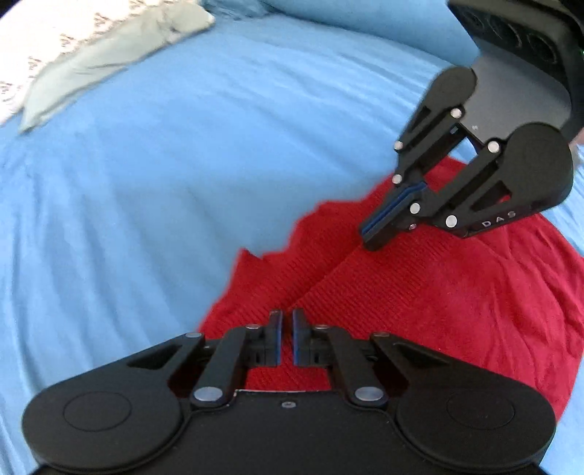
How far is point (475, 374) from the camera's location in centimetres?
6.0

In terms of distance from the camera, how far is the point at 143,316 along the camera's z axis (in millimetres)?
167

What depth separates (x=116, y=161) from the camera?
25.2 centimetres

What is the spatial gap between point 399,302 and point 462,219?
74mm

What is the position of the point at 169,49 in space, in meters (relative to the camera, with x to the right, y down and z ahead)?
(-0.332, -0.541, 0.494)

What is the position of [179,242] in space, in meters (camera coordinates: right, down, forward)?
(-0.091, -0.010, 0.199)

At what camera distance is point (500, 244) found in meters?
0.181

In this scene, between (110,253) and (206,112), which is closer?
(110,253)

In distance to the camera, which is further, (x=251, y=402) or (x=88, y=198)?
(x=88, y=198)

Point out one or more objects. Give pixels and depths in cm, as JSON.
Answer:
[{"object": "blue bedsheet", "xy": [164, 174], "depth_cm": 23.5}, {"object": "red ribbed knit garment", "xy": [419, 303], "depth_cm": 15.9}]

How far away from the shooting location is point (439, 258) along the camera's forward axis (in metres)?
0.174

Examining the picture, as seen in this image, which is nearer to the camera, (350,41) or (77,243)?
(77,243)

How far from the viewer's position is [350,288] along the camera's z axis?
15.5cm

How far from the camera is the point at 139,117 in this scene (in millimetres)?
298

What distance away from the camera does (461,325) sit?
0.152 m

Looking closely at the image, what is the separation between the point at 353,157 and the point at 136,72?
551mm

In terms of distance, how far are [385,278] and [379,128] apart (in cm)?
18.4

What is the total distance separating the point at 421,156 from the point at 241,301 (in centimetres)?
13.0
